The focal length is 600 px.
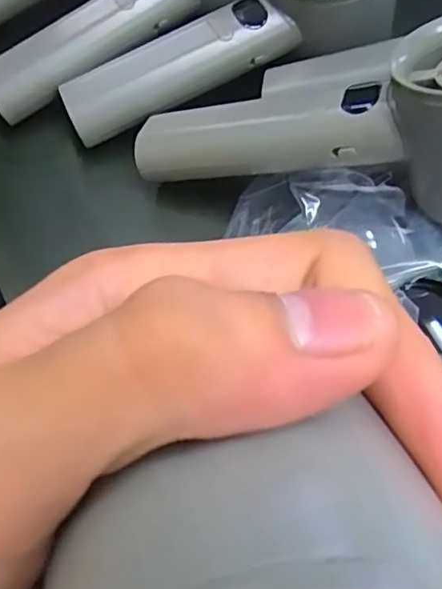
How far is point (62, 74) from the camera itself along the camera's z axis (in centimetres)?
26.6

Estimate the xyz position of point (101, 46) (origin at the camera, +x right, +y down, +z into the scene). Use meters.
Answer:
(-0.055, -0.115, 0.266)

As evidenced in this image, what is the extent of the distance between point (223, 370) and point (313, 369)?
0.44 inches

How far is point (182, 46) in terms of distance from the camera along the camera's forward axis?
263 mm

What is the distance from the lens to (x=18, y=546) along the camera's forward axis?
0.236 feet

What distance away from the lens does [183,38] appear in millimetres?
265

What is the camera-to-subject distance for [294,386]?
0.072m

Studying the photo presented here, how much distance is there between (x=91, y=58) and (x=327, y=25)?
106mm

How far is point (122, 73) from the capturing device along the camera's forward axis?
0.262m

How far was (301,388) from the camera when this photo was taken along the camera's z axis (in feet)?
0.239

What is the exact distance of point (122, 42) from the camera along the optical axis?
0.874ft

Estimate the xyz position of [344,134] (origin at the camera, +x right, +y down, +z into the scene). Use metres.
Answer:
(0.043, -0.057, 0.212)

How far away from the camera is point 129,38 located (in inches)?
10.50

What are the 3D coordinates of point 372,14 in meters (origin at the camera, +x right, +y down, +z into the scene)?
(0.066, -0.123, 0.261)
